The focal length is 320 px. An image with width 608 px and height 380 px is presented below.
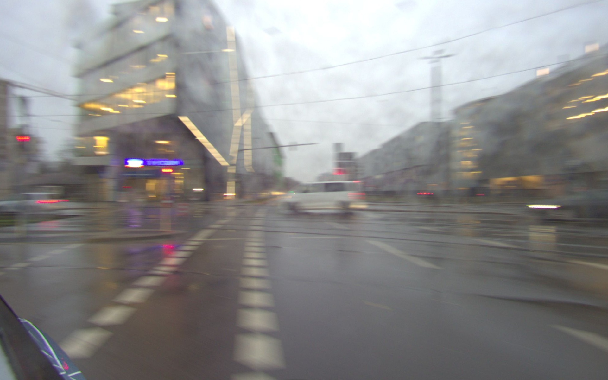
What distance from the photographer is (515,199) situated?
3750 centimetres

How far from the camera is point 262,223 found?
45.1ft

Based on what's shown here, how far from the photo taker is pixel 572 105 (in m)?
54.4

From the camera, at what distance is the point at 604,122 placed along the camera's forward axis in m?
48.3

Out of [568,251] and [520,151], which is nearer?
[568,251]

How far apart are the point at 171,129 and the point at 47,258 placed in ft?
103

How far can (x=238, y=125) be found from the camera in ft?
179

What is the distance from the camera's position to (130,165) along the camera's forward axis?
39.0 m

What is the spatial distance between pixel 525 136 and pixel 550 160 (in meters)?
9.78

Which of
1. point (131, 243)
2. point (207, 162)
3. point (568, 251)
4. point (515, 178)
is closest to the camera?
point (568, 251)

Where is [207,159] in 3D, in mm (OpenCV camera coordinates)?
(-10598, -3296, 36485)

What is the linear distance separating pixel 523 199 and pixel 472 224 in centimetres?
3124

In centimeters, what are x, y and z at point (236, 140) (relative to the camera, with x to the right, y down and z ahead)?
(-1039, -771, 5187)

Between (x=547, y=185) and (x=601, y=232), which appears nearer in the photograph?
(x=601, y=232)

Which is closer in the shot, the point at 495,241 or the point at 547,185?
the point at 495,241

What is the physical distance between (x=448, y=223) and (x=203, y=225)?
10.5m

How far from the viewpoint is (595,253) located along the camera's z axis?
6.64 meters

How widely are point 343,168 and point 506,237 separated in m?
23.2

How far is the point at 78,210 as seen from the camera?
24.8 metres

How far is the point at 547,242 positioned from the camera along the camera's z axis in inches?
328

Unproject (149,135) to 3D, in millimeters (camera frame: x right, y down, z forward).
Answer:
(-18738, -6479, 39603)

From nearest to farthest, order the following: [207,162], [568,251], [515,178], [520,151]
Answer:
[568,251] < [207,162] < [520,151] < [515,178]

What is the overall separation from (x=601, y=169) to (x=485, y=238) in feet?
189
